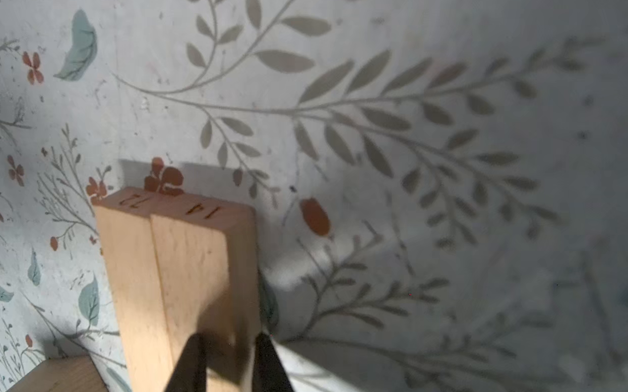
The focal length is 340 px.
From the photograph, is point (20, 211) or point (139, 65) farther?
point (20, 211)

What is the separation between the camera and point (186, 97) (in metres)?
0.084

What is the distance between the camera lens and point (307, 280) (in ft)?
0.304

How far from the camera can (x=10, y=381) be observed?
0.744ft

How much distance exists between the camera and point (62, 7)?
0.086 meters

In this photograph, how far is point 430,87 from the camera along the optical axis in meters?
0.067

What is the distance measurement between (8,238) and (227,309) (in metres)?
0.154

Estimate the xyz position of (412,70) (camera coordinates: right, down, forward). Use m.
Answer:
(0.017, -0.022, 0.067)

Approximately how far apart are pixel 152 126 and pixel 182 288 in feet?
0.146

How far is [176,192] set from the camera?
97mm

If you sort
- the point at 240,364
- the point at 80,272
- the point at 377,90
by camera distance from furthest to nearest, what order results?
the point at 80,272, the point at 240,364, the point at 377,90

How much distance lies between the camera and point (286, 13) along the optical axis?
0.069 metres

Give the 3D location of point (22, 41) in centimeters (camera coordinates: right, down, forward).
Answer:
(-10.5, -5.2, 9.7)

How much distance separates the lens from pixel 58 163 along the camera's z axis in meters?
0.114

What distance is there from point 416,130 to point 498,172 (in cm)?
1.5

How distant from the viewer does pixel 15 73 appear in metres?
0.104

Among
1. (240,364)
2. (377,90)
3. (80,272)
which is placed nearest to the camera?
(377,90)

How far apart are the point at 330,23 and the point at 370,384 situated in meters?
0.083

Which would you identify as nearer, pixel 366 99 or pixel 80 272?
pixel 366 99

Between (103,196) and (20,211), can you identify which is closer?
(103,196)

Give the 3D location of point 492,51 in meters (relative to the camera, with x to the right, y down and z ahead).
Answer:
(0.028, -0.023, 0.063)

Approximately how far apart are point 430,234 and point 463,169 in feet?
0.046

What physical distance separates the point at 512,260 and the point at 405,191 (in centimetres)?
2.1
